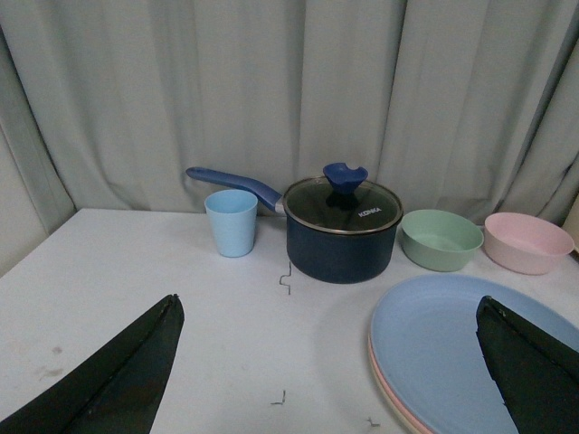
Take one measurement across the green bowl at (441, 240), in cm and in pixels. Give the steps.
True size ~ 11.5 cm
Opposite edges: (402, 240), (482, 240)
Apparent size = 482 - 402 = 80 px
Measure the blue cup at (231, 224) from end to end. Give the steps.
True size ~ 10.2 cm
Opposite edges: (231, 190), (231, 257)
Apparent size = 257 - 190 = 67 px
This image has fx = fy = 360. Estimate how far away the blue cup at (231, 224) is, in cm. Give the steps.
Depth = focal length * true size / apparent size = 360 * 10.2 / 67 = 54.8 cm
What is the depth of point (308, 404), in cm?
34.9
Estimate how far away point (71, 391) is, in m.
0.07
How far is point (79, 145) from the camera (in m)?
0.57
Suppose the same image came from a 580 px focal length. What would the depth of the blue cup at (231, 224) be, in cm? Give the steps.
Depth = focal length * true size / apparent size = 580 * 10.2 / 67 = 88.3 cm
